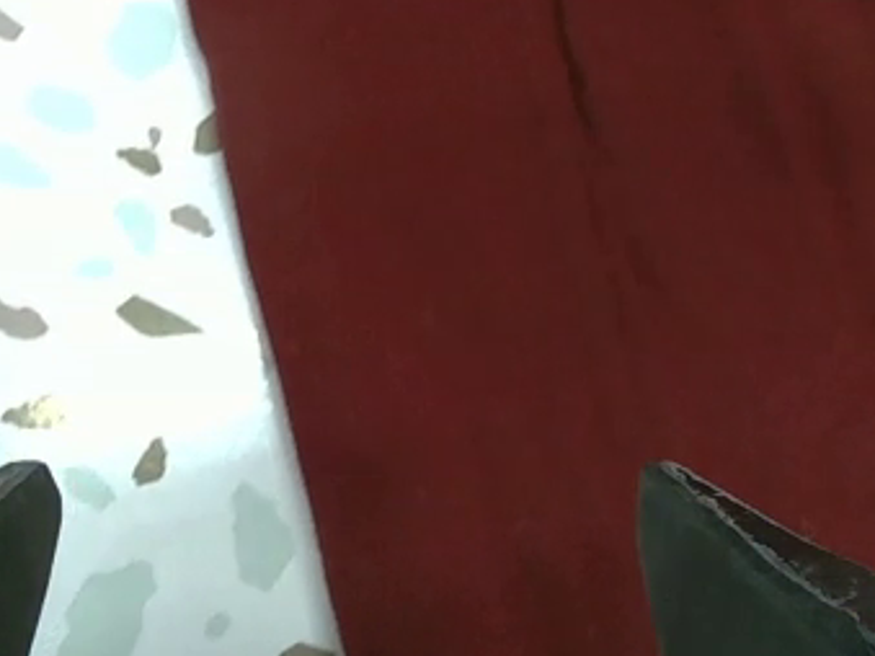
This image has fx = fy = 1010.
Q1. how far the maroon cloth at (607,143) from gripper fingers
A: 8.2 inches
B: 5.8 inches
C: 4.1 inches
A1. B: 5.8 inches

